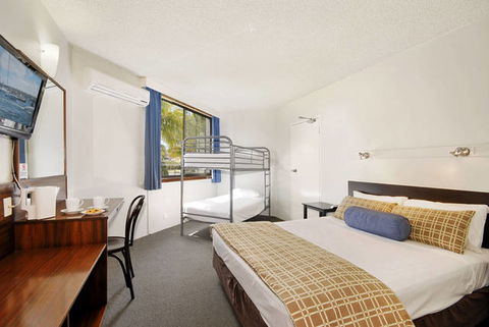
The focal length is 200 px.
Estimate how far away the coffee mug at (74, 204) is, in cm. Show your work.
Edges: (65, 202), (83, 202)
Actual size: about 15.3 cm
Apparent size = 83 - 65 = 18 px
Depth = focal length * actual size / apparent size = 200 * 15.3 / 18 = 170.0 cm
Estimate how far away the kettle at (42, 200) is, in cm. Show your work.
Edges: (21, 202), (56, 202)
Actual size: about 27.4 cm
Apparent size = 56 - 21 = 35 px
Depth = focal length * actual size / apparent size = 200 * 27.4 / 35 = 156.6 cm
